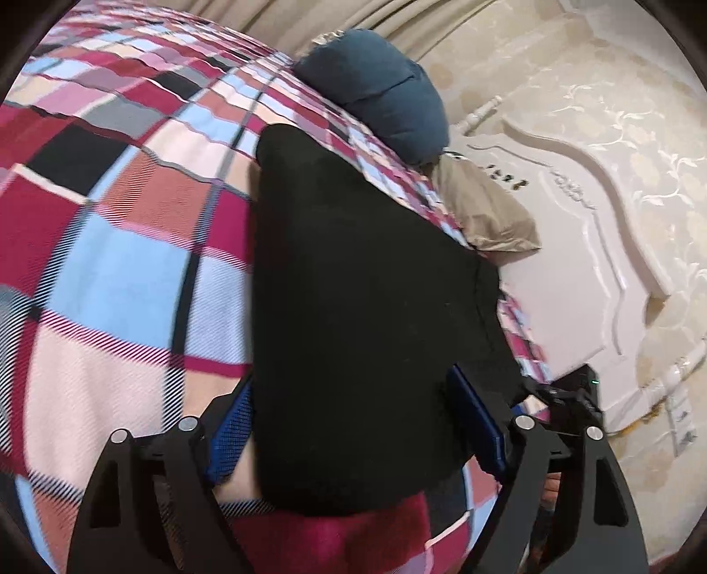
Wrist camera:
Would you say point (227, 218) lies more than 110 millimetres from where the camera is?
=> Yep.
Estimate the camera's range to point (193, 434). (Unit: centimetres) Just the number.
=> 6.2
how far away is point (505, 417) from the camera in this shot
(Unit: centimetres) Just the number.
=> 7.4
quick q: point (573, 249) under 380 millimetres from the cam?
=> Nope.
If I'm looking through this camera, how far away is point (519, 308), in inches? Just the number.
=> 29.9
